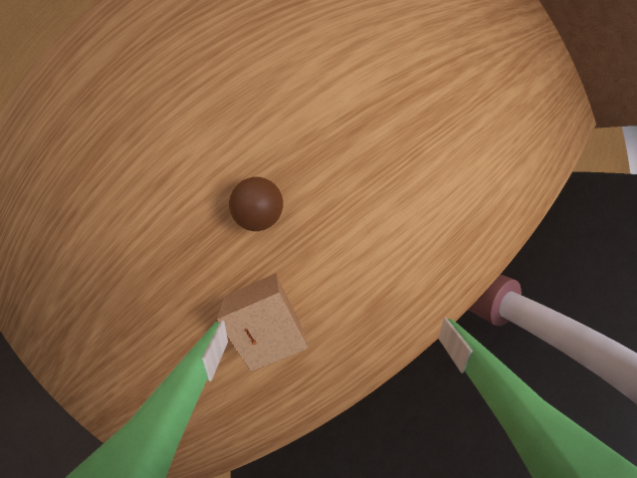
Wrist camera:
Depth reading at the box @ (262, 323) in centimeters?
Looks like 24.6 cm.
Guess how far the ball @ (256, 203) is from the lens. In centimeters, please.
Depth: 23.5 cm.
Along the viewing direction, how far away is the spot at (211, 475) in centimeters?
Close to 34.6 cm.
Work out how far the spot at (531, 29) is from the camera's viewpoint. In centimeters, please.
Looks like 33.1 cm.
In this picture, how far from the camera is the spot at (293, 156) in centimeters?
It's about 28.8 cm away.
